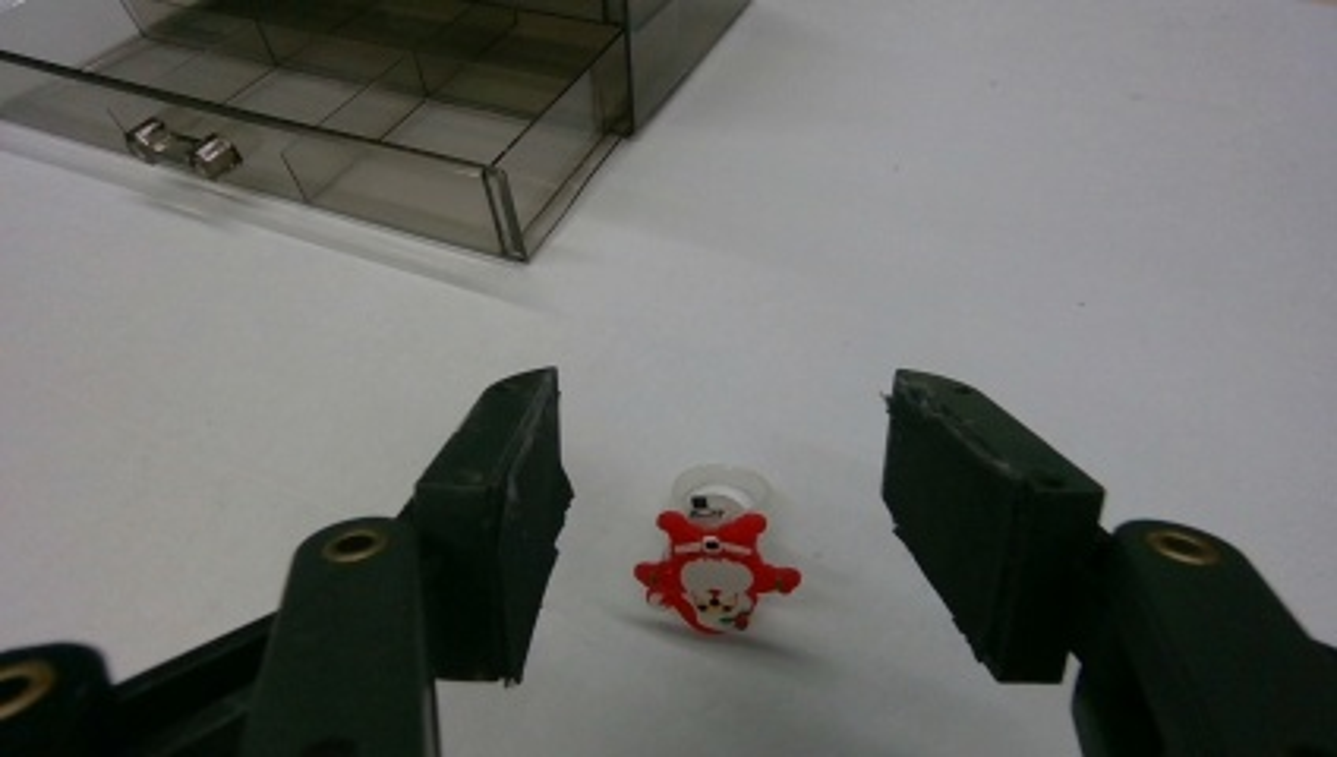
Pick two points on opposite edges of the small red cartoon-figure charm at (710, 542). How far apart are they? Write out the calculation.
Actual size ≈ 2.5 cm
Edges: (663, 514), (790, 591)
Size in the image = √((790 - 663)² + (591 - 514)²) = 149 px
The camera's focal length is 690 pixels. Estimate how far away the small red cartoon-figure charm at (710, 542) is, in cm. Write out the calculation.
Depth = focal length × actual size / size in the image = 690 × 2.5 / 149 = 11.6 cm
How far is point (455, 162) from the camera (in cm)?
17.2
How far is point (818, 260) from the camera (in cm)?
19.4
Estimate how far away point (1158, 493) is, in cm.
14.4
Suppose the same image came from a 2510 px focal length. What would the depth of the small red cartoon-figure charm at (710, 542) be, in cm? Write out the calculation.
Depth = focal length × actual size / size in the image = 2510 × 2.5 / 149 = 42.1 cm
